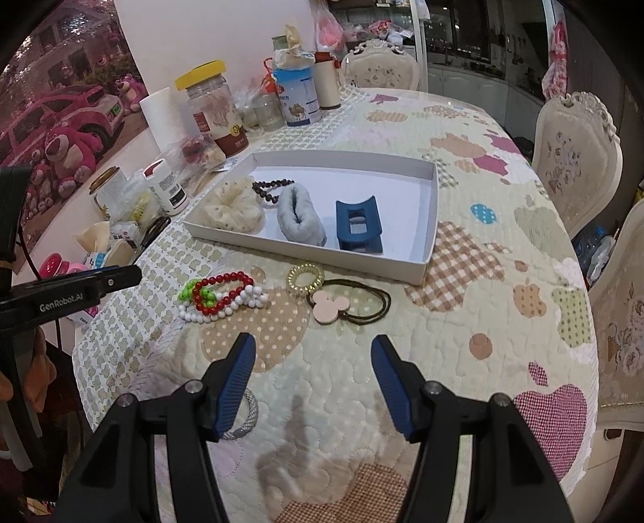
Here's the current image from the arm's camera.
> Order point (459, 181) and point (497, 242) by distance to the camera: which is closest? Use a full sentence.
When point (459, 181) and point (497, 242) are compared by distance to the camera, the closer is point (497, 242).
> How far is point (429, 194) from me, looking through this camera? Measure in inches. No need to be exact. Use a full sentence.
The distance between the lens and point (429, 194) is 12 inches.
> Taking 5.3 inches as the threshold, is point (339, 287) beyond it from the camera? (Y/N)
Y
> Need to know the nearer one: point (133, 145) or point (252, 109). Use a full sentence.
Of point (133, 145) and point (252, 109), the camera is closer to point (133, 145).
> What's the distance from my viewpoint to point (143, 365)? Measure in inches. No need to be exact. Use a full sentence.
The estimated depth of point (143, 365) from the camera is 9 inches.
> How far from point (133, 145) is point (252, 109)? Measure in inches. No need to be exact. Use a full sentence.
The actual distance between point (252, 109) and point (133, 145) is close to 13 inches.
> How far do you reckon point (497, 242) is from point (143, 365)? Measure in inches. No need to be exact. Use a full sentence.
The real-world distance between point (497, 242) and point (143, 365) is approximately 18 inches.
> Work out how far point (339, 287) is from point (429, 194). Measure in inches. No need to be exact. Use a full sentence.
The actual distance between point (339, 287) and point (429, 194) is close to 8 inches.
